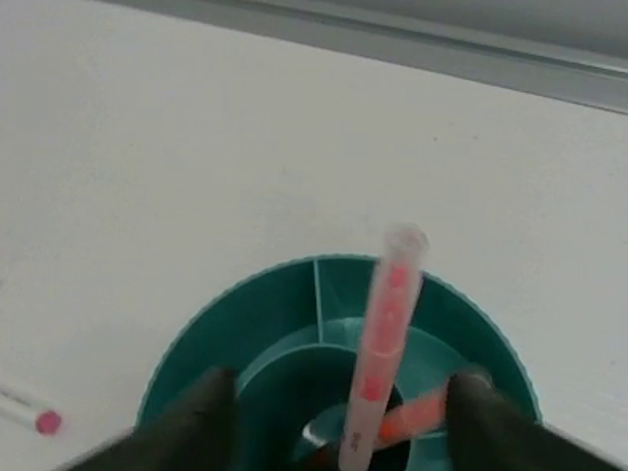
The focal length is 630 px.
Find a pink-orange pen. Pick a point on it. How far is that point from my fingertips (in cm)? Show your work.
Where the fingertips would meet: pixel (341, 385), depth ≈ 14.9 cm
Pink-orange pen: pixel (382, 318), depth ≈ 16.6 cm
Forward = object depth - fingertip depth = 16.6 - 14.9 = 1.7 cm
Right of the fingertips ≈ 1.0 cm
Down from the fingertips ≈ -1.5 cm
Distance = √(forward² + right² + down²) = √(1.7² + 1.0² + (-1.5)²) = 2.5 cm
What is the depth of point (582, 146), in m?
0.36
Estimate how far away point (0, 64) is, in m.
0.44
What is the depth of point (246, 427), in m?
0.21
